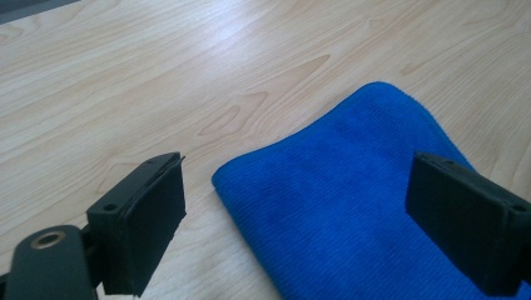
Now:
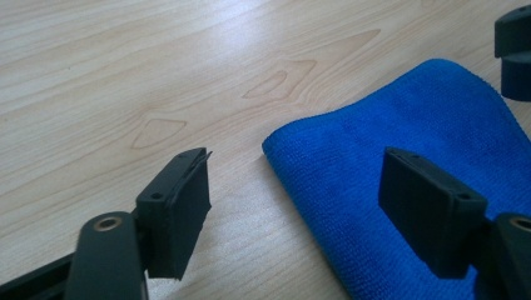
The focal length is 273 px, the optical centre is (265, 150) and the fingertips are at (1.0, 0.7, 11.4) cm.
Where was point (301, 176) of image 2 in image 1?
[242, 208]
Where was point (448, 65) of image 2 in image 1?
[384, 88]
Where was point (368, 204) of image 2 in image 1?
[309, 227]
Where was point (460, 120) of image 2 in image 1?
[396, 139]
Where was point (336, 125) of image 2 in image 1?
[279, 155]
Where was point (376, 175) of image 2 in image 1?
[319, 198]
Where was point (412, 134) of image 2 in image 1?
[355, 155]
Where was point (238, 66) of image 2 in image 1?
[195, 106]
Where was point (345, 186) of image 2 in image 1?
[284, 213]
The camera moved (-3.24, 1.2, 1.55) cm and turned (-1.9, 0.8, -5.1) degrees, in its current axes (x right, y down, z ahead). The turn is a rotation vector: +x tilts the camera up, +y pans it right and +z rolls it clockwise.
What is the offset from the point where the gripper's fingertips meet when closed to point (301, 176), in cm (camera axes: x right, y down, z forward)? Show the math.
In image 1: (242, 208)
Lens distortion: small
Corrected for the turn = (242, 208) rotated by (1.9, -0.8, 5.1) degrees = (234, 196)
Parallax in x = 234 − 301 = -67 px
Pixels from centre = 234 − 265 = -31 px
Depth = (focal length × move right − pixels from centre × move ahead) / parallax = (273 × (-3.24) − (-31) × 1.55) / (-67) = (-884.52 − (-48.05)) / (-67) = -836.47 / (-67) = 12.5 cm
Right of the camera = (x − centre x) × depth / focal length = (301 − 265) × 12.5 / 273 = 1.6 cm
Down from the camera = (y − centre y) × depth / focal length = (176 − 150) × 12.5 / 273 = 1.2 cm
Offset = (right, down, depth) − fingertips = (1.6, 1.2, 12.5) − (1.0, 0.7, 11.4) = (0.6, 0.5, 1.1) cm
Would the fingertips close on that exact spot? maybe
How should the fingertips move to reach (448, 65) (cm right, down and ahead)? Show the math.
In image 1: (384, 88)
Lens distortion: small
Corrected for the turn = (384, 88) rotated by (1.9, -0.8, 5.1) degrees = (386, 90)
Parallax in x = 386 − 448 = -62 px
Pixels from centre = 386 − 265 = 121 px
Depth = (focal length × move right − pixels from centre × move ahead) / parallax = (273 × (-3.24) − 121 × 1.55) / (-62) = (-884.52 − 187.55) / (-62) = -1072.07 / (-62) = 17.3 cm
Right of the camera = (x − centre x) × depth / focal length = (448 − 265) × 17.3 / 273 = 11.6 cm
Down from the camera = (y − centre y) × depth / focal length = (65 − 150) × 17.3 / 273 = -5.4 cm
Offset = (right, down, depth) − fingertips = (11.6, -5.4, 17.3) − (1.0, 0.7, 11.4) = (10.6, -6.1, 5.9) cm
Would the fingertips close on that exact spot? no
